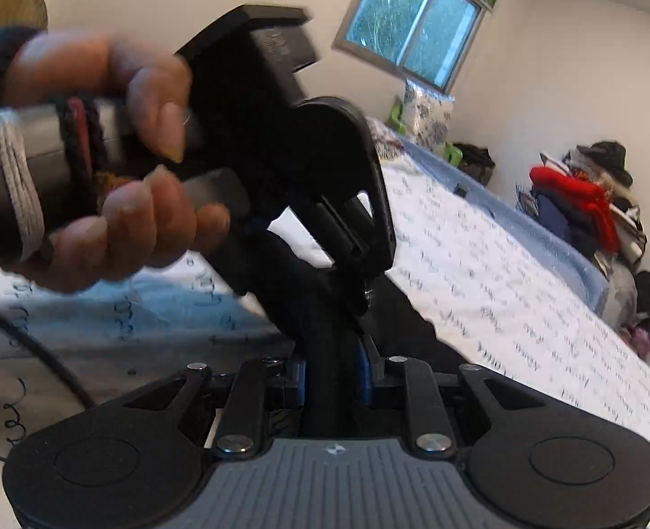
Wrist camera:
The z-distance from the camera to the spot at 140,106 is 94 millimetres.
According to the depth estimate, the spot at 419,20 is 1976 millimetres from the camera.
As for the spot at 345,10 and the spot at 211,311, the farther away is the spot at 345,10.
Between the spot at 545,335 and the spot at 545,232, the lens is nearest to the spot at 545,335.
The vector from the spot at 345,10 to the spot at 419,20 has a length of 648 millimetres.
